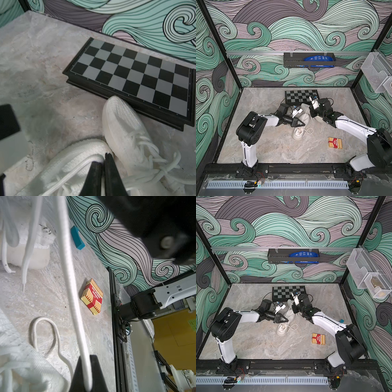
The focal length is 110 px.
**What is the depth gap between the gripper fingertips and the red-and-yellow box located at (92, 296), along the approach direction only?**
222 millimetres

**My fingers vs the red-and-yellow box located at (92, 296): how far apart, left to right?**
right 14 millimetres

